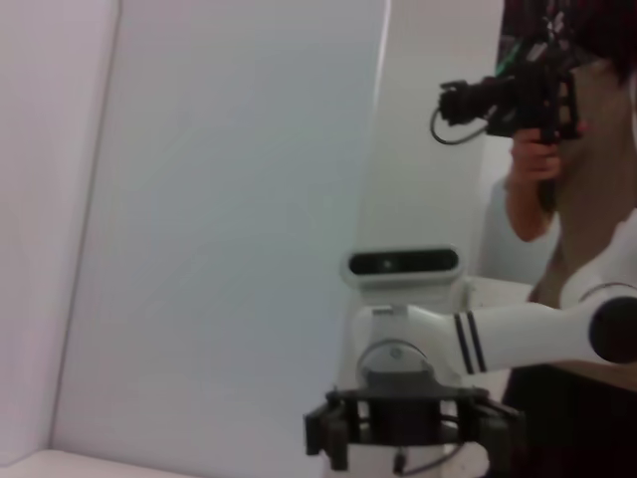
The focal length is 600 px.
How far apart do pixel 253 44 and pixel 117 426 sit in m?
0.58

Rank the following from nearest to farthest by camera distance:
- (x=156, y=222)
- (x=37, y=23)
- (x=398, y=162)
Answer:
1. (x=37, y=23)
2. (x=156, y=222)
3. (x=398, y=162)

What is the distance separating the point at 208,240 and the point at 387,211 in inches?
26.69

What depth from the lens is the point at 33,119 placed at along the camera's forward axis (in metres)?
0.71

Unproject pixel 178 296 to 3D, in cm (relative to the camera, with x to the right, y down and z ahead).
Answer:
(-18.9, 7.8, 86.4)

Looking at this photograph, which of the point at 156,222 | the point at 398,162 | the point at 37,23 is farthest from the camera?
the point at 398,162

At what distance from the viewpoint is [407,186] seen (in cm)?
145.9

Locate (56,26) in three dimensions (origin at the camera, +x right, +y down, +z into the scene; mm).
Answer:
(-306, -259, 734)

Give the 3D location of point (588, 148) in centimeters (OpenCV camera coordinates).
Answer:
(44.8, -15.1, 99.2)

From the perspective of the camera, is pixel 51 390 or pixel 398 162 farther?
pixel 398 162

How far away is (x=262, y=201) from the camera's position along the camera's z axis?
869mm

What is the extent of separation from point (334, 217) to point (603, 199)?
435 millimetres

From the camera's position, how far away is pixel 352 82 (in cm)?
87.9

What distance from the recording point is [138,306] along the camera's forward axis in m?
0.87

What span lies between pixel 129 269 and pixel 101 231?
0.07 m

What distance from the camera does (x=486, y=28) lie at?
4.990 ft

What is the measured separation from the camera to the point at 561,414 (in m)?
1.08

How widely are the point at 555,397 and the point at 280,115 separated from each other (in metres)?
0.70

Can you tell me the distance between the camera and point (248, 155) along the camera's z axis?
0.88 meters

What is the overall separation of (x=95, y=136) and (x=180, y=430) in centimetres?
42.8

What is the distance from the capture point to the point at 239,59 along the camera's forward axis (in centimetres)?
88.7

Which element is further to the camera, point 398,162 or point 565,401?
point 398,162

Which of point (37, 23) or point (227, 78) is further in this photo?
point (227, 78)
